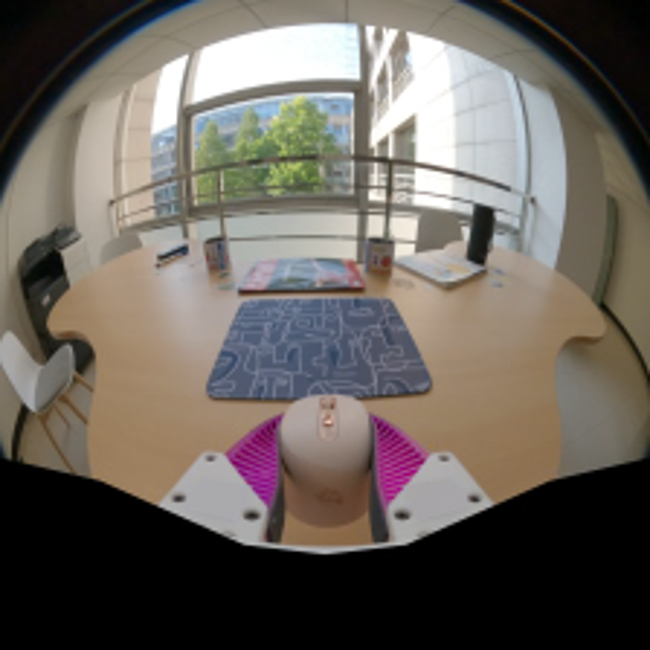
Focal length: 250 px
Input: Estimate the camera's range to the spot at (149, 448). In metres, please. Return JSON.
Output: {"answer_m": 0.217}
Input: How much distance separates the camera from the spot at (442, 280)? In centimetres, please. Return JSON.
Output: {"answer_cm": 58.1}
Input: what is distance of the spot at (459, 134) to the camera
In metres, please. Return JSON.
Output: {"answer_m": 2.246}
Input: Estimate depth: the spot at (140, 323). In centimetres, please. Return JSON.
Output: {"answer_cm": 43.7}
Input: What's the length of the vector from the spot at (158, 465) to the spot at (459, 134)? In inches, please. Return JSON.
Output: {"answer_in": 153.2}
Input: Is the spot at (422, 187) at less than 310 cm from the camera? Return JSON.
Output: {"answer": true}
